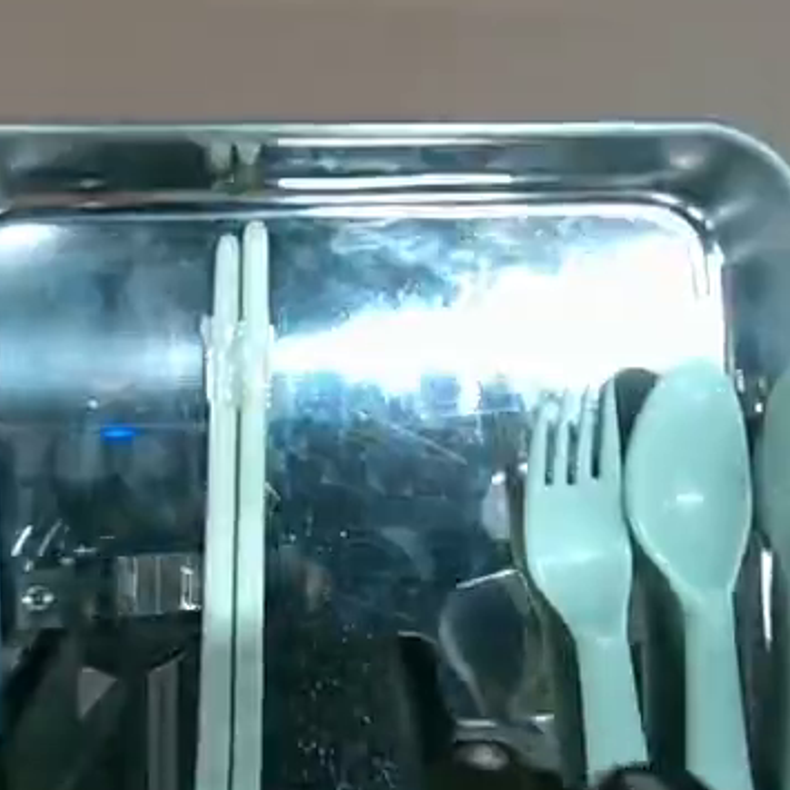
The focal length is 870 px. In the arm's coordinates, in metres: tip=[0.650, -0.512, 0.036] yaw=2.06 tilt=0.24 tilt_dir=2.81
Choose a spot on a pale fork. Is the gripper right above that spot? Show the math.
Pale fork: pixel (577, 539)
Where the gripper would land: (220, 630)
Offset right in the picture ≈ 0.083 m
Offset up in the picture ≈ 0.017 m
Picture right, in the arm's axes = (cos(yaw), sin(yaw)) = (cos(2.06), sin(2.06)) = (-0.470, 0.883)
Picture up, in the arm's axes = (-sin(yaw), cos(yaw)) = (-0.883, -0.470)
Move = offset right × picture right + offset up × picture up = 0.083 × (-0.470, 0.883) + 0.017 × (-0.883, -0.470) = (-0.054, 0.065) m
Goal = tip + move = (0.650, -0.512) + (-0.054, 0.065) = (0.596, -0.447) m
Length of the move = √((-0.054)² + 0.065²) = 0.085 m
Lined up (within 0.02 m)? 0.085 ≥ 0.02, so no
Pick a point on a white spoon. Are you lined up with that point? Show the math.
White spoon: pixel (686, 466)
Where the gripper would land: (220, 630)
Offset right in the picture ≈ 0.109 m
Offset up in the picture ≈ 0.034 m
Picture right, in the arm's axes = (cos(yaw), sin(yaw)) = (cos(2.06), sin(2.06)) = (-0.470, 0.883)
Picture up, in the arm's axes = (-sin(yaw), cos(yaw)) = (-0.883, -0.470)
Move = offset right × picture right + offset up × picture up = 0.109 × (-0.470, 0.883) + 0.034 × (-0.883, -0.470) = (-0.081, 0.080) m
Goal = tip + move = (0.650, -0.512) + (-0.081, 0.080) = (0.569, -0.432) m
Length of the move = √((-0.081)² + 0.080²) = 0.114 m
Lined up (within 0.02 m)? 0.114 ≥ 0.02, so no
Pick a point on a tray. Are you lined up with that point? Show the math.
Tray: pixel (468, 272)
Where the gripper would land: (220, 630)
Offset right in the picture ≈ 0.057 m
Offset up in the picture ≈ 0.080 m
Picture right, in the arm's axes = (cos(yaw), sin(yaw)) = (cos(2.06), sin(2.06)) = (-0.470, 0.883)
Picture up, in the arm's axes = (-sin(yaw), cos(yaw)) = (-0.883, -0.470)
Move = offset right × picture right + offset up × picture up = 0.057 × (-0.470, 0.883) + 0.080 × (-0.883, -0.470) = (-0.097, 0.013) m
Goal = tip + move = (0.650, -0.512) + (-0.097, 0.013) = (0.553, -0.499) m
Length of the move = √((-0.097)² + 0.013²) = 0.098 m
Lined up (within 0.02 m)? 0.098 ≥ 0.02, so no
